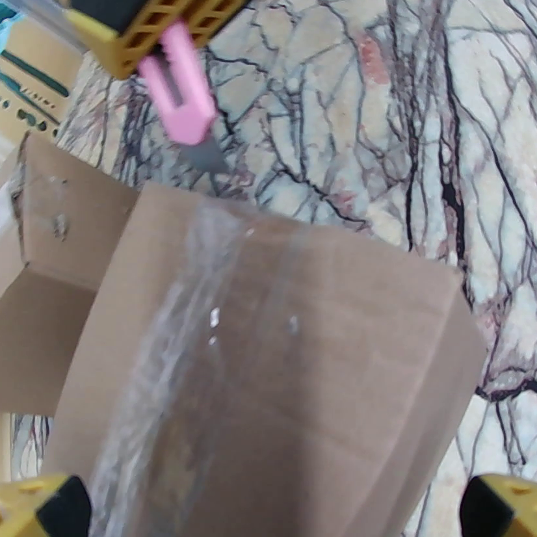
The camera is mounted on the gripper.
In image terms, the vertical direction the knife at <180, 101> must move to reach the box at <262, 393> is down.
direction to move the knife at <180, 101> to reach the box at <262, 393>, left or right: right
